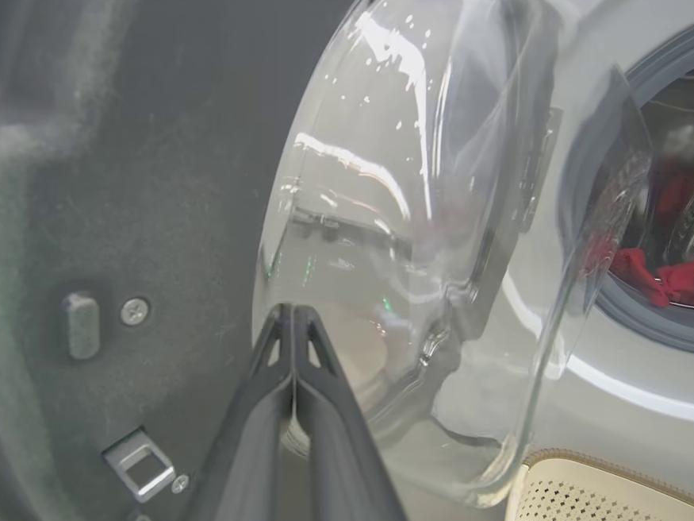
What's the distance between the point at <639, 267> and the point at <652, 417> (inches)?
6.5 in
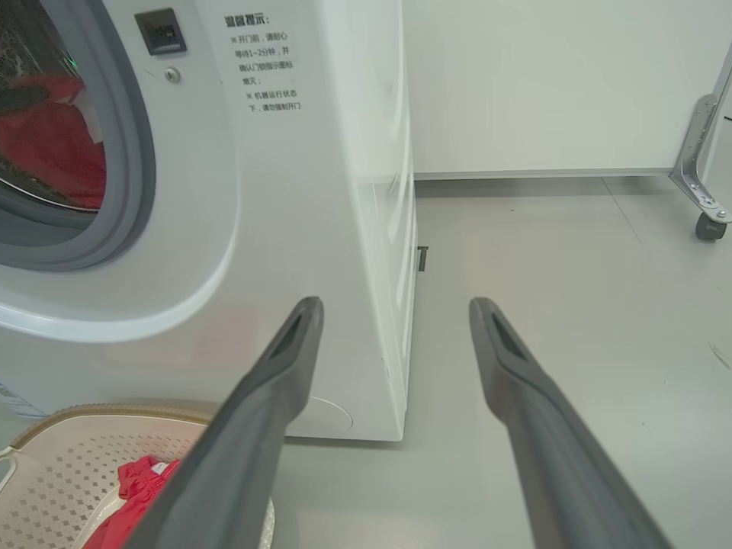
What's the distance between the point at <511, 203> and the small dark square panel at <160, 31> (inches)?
31.1 in
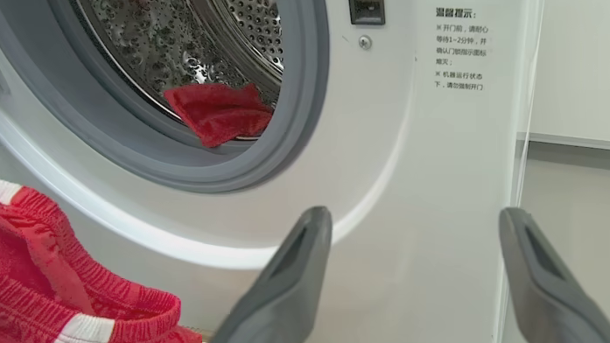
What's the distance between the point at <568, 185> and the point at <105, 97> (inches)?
30.4 in
